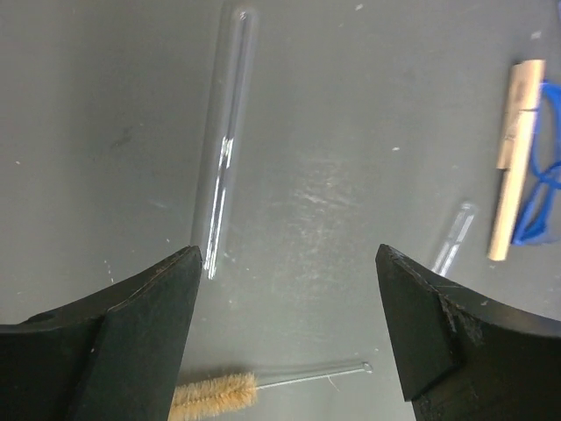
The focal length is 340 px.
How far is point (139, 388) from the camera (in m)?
0.090
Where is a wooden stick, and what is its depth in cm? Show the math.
Position in the image: (527, 74)
Edges: (496, 259), (529, 60)
Size in the image = √((529 − 496)² + (259 − 60)²) = 202 px
Physical size ≈ 17.5 cm
Depth = focal length × physical size ÷ size in the image = 340 × 17.5 ÷ 202 = 29.5 cm
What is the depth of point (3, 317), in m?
0.218
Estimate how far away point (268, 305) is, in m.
0.272
